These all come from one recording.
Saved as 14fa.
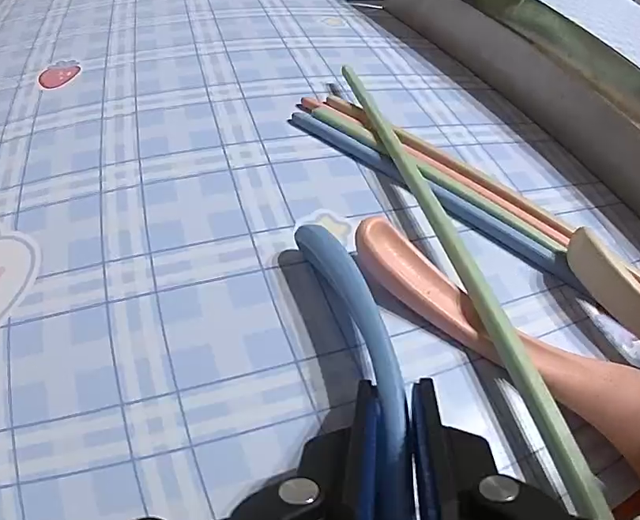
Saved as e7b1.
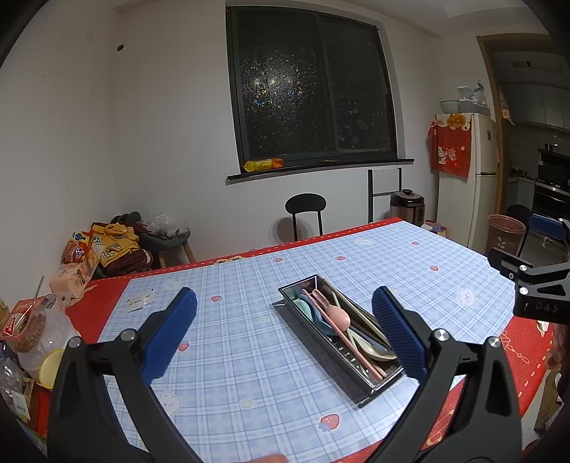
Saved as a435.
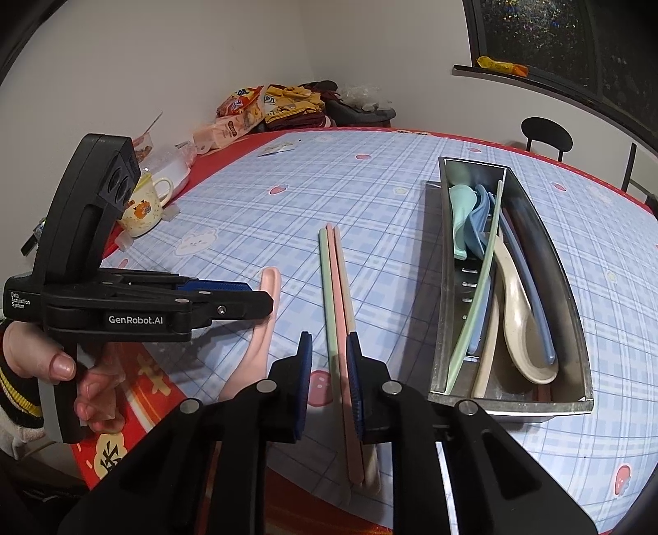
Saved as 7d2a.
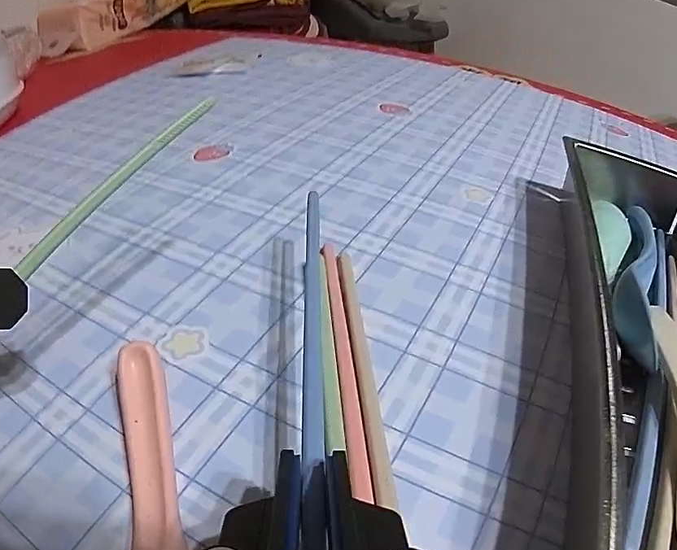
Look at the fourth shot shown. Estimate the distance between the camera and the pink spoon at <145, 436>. 147 mm.
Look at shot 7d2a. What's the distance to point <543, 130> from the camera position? About 397 mm.
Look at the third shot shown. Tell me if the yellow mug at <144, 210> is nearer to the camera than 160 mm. Nope.
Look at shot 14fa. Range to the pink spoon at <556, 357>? The depth is 136 mm.
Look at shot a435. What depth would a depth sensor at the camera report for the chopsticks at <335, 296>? 188 mm.
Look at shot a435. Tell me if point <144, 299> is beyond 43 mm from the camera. Yep.
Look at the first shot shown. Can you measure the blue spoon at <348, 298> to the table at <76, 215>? I get 105 mm.
